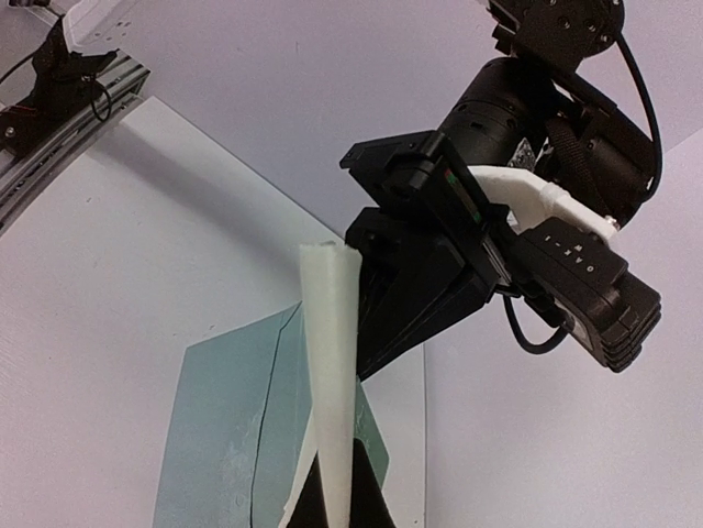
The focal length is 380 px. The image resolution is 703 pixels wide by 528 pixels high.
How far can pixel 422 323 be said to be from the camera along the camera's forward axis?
0.513ft

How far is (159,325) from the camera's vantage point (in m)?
0.393

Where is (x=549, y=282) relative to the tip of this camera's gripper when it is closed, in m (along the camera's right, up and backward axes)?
(0.062, 0.047, -0.008)

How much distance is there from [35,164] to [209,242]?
0.265 meters

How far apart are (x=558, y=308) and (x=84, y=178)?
0.510 m

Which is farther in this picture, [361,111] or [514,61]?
[361,111]

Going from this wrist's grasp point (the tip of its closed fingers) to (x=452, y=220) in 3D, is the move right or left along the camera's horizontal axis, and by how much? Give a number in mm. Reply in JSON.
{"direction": "right", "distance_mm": 43}

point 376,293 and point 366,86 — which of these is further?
point 366,86

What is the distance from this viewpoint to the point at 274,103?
0.567 m

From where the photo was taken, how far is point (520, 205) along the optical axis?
0.136m

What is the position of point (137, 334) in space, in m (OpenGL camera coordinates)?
(-0.225, -0.077, -0.367)

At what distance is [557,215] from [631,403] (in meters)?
0.491

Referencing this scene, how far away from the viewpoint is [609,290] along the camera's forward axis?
84 millimetres

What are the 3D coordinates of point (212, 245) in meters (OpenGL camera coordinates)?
(-0.183, 0.026, -0.507)

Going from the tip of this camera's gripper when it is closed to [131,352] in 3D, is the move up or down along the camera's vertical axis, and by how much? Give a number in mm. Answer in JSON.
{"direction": "down", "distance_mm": 41}

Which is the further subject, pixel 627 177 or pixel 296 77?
pixel 296 77

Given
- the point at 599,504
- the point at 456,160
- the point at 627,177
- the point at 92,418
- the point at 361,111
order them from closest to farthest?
the point at 456,160, the point at 627,177, the point at 92,418, the point at 599,504, the point at 361,111

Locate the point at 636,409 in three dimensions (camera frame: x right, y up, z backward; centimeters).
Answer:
(40.9, -20.2, -39.2)

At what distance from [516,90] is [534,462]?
1.730 feet

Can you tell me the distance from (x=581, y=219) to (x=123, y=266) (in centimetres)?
44.1

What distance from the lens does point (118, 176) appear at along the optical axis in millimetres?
437

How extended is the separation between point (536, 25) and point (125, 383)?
44.1cm

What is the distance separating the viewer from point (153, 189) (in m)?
0.473

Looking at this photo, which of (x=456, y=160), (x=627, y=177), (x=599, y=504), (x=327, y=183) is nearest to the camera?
(x=456, y=160)

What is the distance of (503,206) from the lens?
0.150 metres

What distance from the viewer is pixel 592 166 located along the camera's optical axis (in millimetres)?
171

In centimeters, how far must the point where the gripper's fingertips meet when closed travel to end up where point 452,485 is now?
58.5
